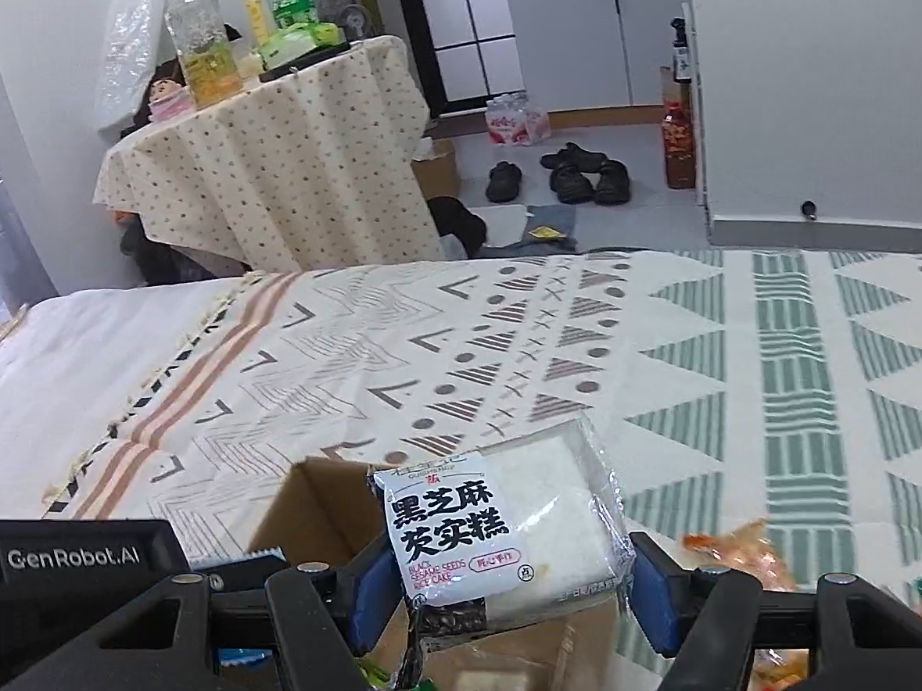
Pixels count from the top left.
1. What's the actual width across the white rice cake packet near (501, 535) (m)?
About 0.049 meters
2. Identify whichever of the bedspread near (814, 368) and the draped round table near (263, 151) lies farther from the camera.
The draped round table
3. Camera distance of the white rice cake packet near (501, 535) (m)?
About 0.118 meters
